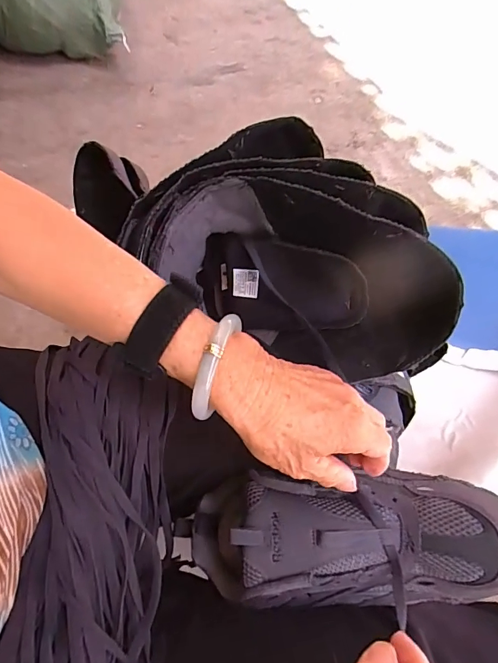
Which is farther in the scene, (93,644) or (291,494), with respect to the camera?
(291,494)

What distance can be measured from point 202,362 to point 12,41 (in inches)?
56.42

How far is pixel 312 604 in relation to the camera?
1.078 ft

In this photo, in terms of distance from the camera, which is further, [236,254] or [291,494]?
[236,254]

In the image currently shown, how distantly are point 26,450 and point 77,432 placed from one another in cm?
4.8

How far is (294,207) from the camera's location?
13.02 inches

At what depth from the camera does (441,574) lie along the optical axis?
308mm

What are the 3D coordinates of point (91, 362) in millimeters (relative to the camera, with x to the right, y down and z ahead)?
(-124, 24, 328)

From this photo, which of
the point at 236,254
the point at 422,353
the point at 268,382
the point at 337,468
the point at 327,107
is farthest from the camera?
the point at 327,107

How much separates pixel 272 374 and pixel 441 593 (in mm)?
232

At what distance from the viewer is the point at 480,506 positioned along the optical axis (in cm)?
31.3

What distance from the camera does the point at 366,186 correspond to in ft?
1.102

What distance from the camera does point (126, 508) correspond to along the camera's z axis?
30.5 centimetres

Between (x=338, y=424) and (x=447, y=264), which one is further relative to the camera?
(x=447, y=264)

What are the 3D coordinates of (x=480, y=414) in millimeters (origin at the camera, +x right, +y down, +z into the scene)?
(397, 142, 721)

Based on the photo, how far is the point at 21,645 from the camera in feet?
0.835

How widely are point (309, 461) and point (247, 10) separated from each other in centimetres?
171.3

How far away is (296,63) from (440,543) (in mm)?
1405

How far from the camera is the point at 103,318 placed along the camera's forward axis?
0.229m

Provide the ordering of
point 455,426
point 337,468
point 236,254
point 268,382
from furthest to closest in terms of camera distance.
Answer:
point 455,426
point 236,254
point 337,468
point 268,382

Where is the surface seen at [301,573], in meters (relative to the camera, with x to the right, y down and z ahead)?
(0.038, 0.177, 0.302)

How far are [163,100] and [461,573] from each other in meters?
1.235

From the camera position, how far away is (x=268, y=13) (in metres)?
1.440
